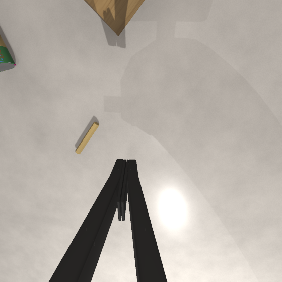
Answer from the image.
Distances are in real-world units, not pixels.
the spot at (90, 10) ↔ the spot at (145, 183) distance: 20.1 cm
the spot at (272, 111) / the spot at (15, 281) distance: 55.6 cm
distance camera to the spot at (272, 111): 16.0 cm
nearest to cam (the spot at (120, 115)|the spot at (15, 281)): the spot at (120, 115)
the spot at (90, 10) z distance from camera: 14.9 cm
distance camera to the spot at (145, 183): 20.8 cm
